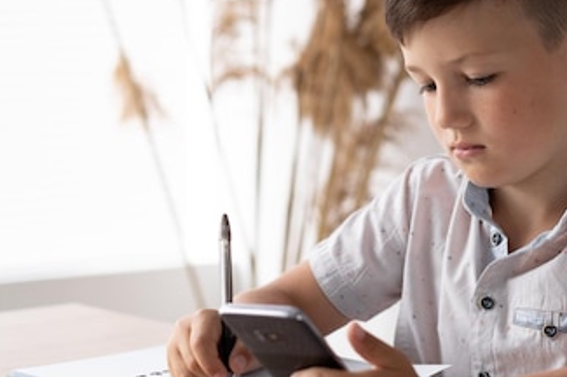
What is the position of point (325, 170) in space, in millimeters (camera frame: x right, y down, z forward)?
(108, -47, 3582)

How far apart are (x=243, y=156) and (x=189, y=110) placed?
0.65ft

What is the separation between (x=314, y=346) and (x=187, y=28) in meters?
2.45

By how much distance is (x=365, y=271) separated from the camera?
1.63 meters

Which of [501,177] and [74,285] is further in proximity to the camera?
[74,285]

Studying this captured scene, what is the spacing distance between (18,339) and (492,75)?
0.71m

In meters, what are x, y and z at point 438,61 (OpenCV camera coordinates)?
(0.15, -0.12, 1.33)

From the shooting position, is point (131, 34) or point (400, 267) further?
point (131, 34)

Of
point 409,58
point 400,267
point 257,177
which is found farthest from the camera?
point 257,177

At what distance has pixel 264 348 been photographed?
116cm

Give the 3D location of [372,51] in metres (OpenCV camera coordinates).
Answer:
(0.20, -0.31, 3.19)

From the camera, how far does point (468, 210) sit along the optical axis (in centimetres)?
151

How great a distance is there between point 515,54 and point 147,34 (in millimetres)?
2385

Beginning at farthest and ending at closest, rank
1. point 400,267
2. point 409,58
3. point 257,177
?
point 257,177 > point 400,267 > point 409,58

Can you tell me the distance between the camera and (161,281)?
364 centimetres

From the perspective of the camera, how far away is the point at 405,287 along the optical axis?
159 centimetres

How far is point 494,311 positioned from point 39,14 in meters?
2.19

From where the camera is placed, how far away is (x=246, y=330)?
1.14 metres

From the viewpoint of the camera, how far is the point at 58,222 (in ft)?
11.4

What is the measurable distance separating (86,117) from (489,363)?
2218 millimetres

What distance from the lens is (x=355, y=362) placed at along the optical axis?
1.43 meters

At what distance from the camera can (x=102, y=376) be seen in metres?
1.43
